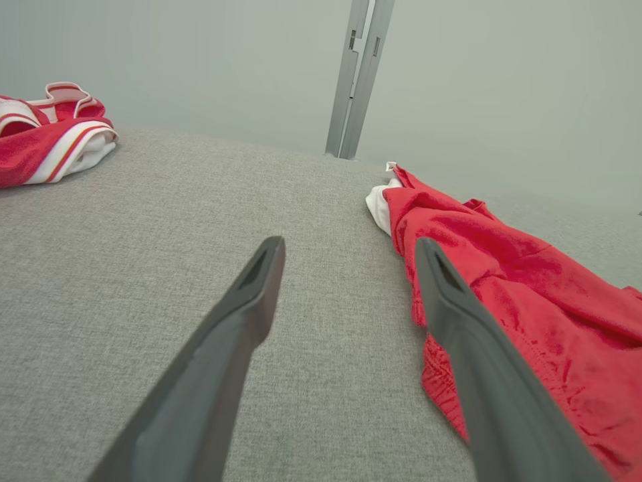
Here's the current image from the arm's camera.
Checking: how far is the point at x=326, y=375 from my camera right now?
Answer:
190 mm
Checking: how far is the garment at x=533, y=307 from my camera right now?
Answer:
199 mm
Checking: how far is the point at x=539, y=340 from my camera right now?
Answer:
178 mm
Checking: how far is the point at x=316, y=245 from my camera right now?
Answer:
272 mm
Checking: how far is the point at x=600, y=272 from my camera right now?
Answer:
316 mm
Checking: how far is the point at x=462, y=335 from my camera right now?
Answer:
72 mm
